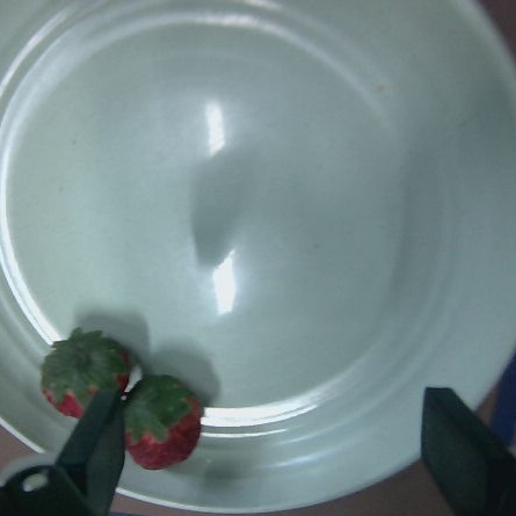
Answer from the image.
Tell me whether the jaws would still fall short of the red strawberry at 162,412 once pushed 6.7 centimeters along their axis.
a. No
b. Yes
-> a
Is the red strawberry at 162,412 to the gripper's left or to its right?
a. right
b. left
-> b
